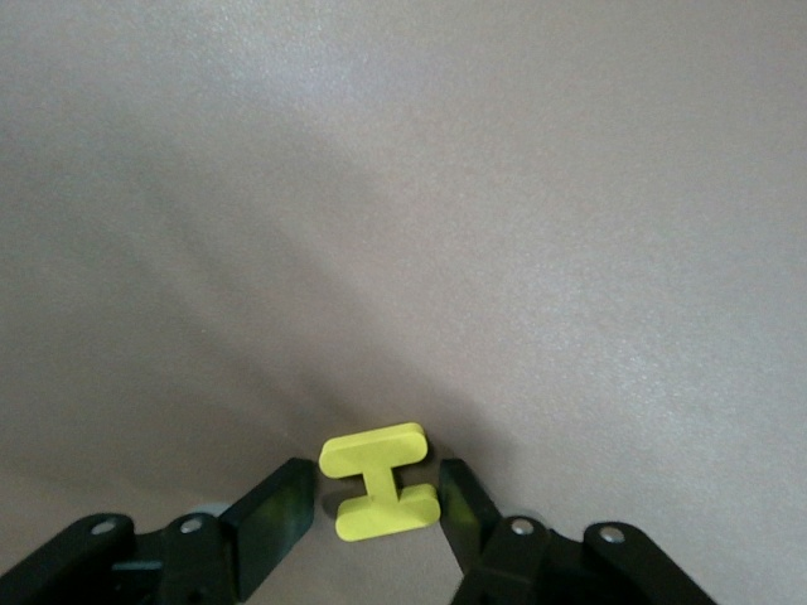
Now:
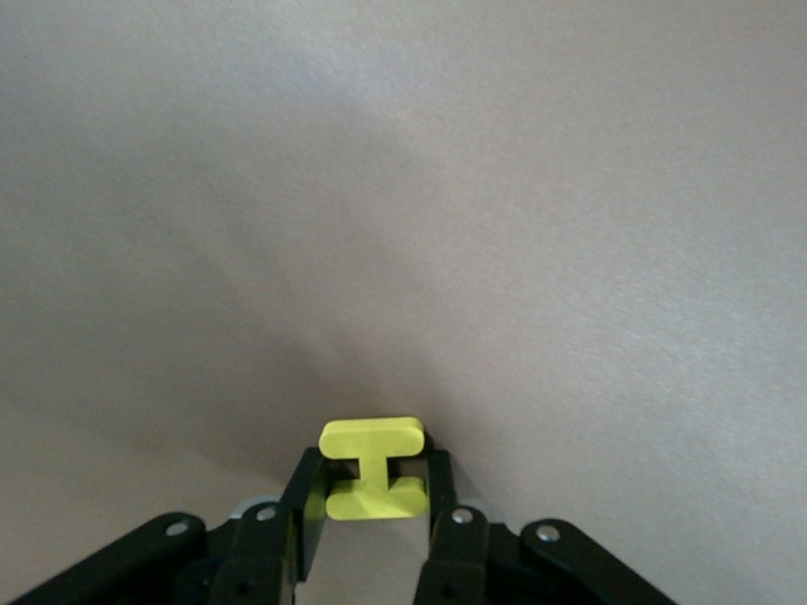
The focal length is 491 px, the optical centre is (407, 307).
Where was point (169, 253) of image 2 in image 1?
[94, 159]
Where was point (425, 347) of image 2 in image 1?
[379, 263]
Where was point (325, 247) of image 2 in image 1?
[272, 154]
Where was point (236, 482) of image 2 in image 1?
[169, 418]
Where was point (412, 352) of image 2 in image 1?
[365, 269]
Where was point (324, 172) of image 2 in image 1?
[271, 72]
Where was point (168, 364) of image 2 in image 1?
[91, 286]
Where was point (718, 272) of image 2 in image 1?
[672, 186]
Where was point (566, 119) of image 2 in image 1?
[524, 25]
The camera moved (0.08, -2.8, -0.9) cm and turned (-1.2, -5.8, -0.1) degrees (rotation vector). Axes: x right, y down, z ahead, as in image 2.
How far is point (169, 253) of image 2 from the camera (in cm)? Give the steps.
Match in image 1: (94, 159)
Lens distortion: small
Without the rotation = (94, 159) rotated by (1.2, 5.8, 0.1) degrees = (158, 156)
Parallax in y = 156 - 253 = -97 px
Pixels from centre = 156 - 307 = -151 px
Depth = (focal length * move down - pixels from centre * move ahead) / parallax = (491 * (-2.8) - (-151) * (-0.9)) / (-97) = (-1374.8 - 135.9) / (-97) = -1510.7 / (-97) = 15.6 cm
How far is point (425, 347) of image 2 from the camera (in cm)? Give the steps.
Match in image 1: (379, 263)
Lens distortion: small
Without the rotation = (379, 263) rotated by (1.2, 5.8, 0.1) degrees = (429, 253)
Parallax in y = 253 - 347 = -94 px
Pixels from centre = 253 - 307 = -54 px
Depth = (focal length * move down - pixels from centre * move ahead) / parallax = (491 * (-2.8) - (-54) * (-0.9)) / (-94) = (-1374.8 - 48.6) / (-94) = -1423.4 / (-94) = 15.1 cm
